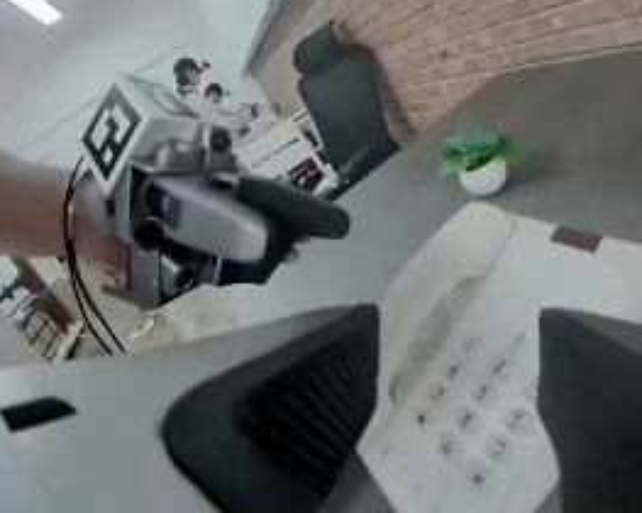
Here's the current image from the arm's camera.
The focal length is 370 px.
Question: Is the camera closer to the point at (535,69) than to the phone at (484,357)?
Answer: no

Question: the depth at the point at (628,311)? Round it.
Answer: 6 in

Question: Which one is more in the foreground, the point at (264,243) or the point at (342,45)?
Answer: the point at (264,243)

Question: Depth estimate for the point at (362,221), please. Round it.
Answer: 25 in

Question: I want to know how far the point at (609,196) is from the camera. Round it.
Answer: 11 in

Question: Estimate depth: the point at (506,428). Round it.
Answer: 7 in

